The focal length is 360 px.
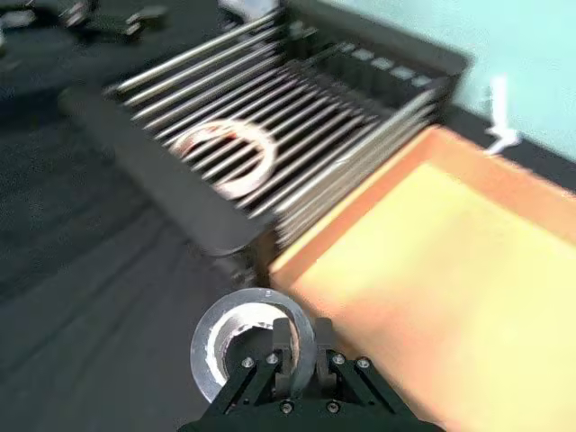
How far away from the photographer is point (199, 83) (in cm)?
35.4

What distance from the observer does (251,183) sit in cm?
29.6

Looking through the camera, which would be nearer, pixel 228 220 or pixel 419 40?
pixel 228 220

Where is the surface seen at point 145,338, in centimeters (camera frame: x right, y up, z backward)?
(-10.0, -8.1, -24.4)

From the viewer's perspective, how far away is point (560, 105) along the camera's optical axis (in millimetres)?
323

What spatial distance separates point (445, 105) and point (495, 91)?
9.8cm

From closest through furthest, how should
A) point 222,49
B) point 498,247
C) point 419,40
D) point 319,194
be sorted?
1. point 319,194
2. point 498,247
3. point 419,40
4. point 222,49

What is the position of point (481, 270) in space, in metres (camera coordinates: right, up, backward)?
(0.144, -0.037, -0.265)

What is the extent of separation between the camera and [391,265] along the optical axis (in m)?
0.27

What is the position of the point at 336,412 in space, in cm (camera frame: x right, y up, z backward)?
(1.5, -6.4, -11.7)

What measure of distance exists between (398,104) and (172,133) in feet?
0.75

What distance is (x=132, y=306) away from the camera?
0.26 metres

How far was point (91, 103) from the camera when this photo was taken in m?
0.27

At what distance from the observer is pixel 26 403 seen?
0.22 metres

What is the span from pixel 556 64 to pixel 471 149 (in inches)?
4.52

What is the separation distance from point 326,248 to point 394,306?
66 millimetres

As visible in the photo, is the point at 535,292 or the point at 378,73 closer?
the point at 535,292

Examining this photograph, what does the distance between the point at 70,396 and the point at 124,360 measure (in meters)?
0.04

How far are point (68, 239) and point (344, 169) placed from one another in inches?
9.31

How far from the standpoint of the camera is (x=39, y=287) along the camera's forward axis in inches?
10.67

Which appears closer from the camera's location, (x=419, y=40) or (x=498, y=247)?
(x=498, y=247)

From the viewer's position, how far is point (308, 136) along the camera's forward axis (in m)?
0.35

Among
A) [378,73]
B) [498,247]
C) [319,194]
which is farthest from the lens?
[378,73]
